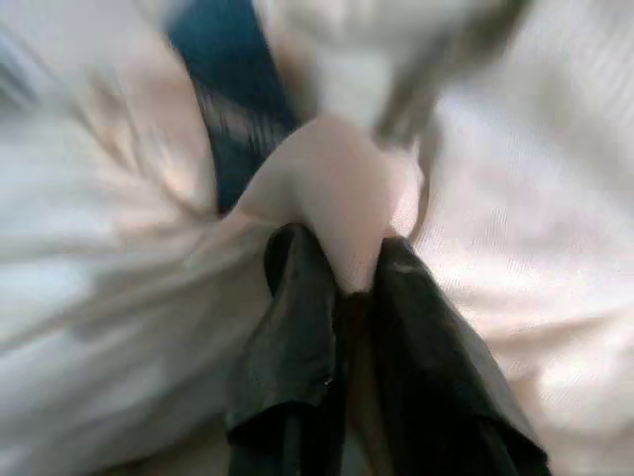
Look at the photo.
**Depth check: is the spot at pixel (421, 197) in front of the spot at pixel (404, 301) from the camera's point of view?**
no

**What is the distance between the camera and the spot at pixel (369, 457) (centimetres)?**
7.0 centimeters

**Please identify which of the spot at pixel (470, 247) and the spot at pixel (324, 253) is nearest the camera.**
the spot at pixel (324, 253)

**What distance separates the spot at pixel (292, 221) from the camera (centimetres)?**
8.5 centimeters

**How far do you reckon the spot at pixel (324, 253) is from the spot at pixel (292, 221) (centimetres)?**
1.4 centimeters

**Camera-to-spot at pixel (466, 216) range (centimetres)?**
9.8 centimeters

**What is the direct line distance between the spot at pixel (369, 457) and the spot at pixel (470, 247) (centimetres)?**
5.3 centimeters

